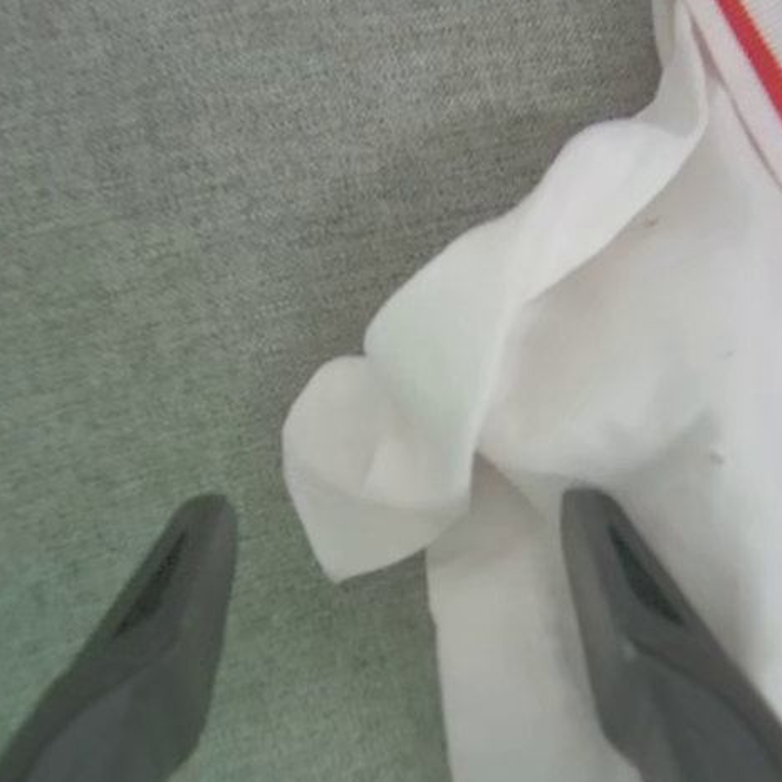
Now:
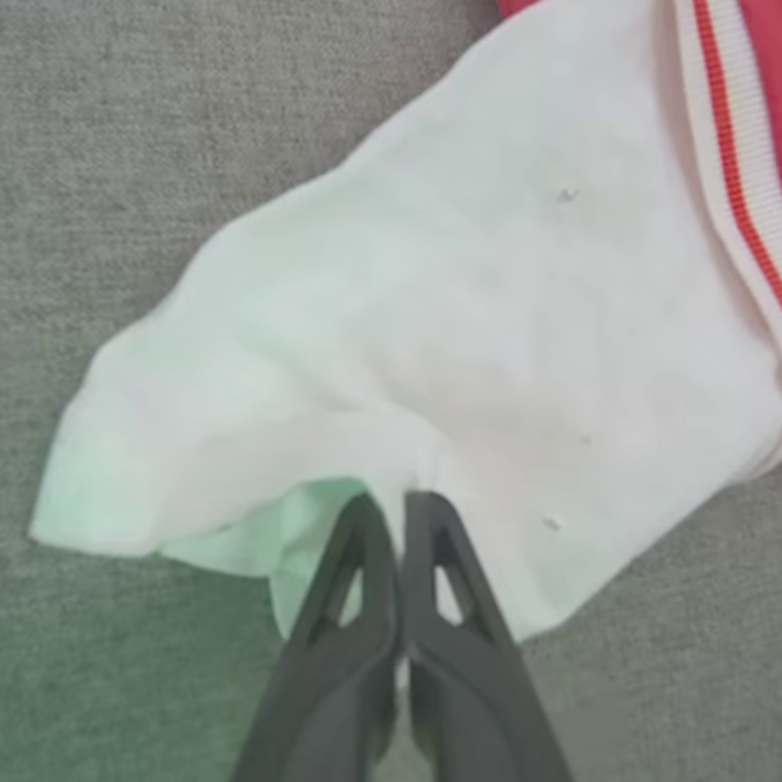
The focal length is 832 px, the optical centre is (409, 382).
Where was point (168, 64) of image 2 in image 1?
out of view
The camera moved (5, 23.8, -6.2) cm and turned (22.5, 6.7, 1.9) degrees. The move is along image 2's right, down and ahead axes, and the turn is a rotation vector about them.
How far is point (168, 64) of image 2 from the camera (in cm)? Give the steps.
Match in image 1: out of view, so can't triangulate
Depth ≈ 13.4 cm
